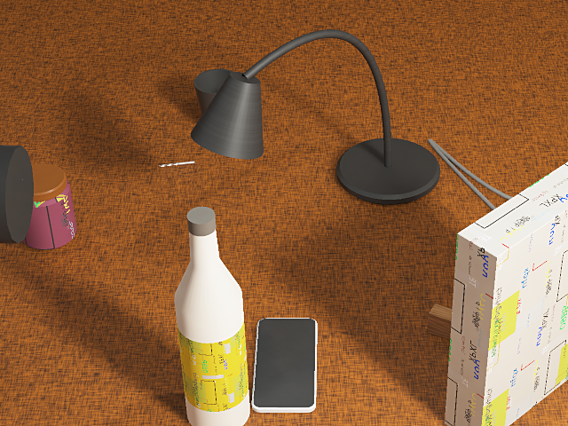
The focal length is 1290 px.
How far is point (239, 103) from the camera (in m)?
1.606
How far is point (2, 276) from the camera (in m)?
1.768
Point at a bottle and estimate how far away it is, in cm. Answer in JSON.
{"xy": [211, 331], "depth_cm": 142.5}
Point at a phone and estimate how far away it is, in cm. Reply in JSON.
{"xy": [285, 366], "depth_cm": 160.3}
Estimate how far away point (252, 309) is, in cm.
170.0
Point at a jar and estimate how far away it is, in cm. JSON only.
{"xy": [51, 209], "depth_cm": 176.2}
